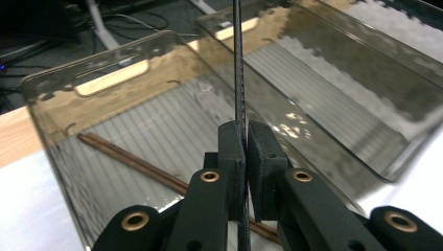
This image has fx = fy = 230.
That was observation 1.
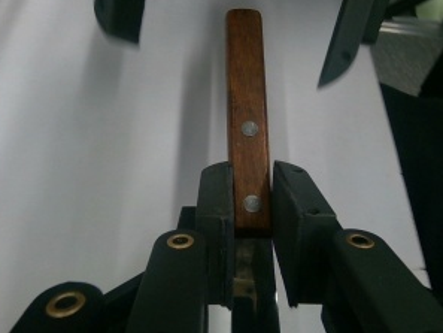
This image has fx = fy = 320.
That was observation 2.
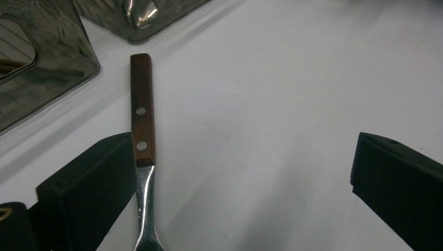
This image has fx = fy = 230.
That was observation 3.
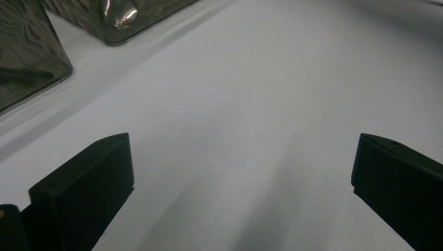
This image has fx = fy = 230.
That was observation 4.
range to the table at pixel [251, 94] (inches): 7.1
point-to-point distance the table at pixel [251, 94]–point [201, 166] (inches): 2.9
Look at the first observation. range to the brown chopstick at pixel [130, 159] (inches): 9.4
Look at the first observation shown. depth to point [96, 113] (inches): 10.5
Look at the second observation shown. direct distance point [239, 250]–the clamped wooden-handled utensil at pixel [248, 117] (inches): 1.7
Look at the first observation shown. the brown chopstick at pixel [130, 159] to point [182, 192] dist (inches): 2.6
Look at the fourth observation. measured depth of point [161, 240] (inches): 4.4
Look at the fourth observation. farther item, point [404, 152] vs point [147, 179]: point [147, 179]
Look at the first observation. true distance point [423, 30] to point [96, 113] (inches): 20.7
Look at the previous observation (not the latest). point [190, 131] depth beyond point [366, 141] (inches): 3.0
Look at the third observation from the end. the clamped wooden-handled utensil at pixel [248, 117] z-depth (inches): 4.3
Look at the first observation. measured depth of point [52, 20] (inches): 45.4
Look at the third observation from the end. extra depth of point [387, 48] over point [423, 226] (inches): 31.8
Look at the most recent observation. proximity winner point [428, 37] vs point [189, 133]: point [189, 133]
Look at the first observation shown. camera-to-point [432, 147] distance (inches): 11.3
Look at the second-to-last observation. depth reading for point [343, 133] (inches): 6.5
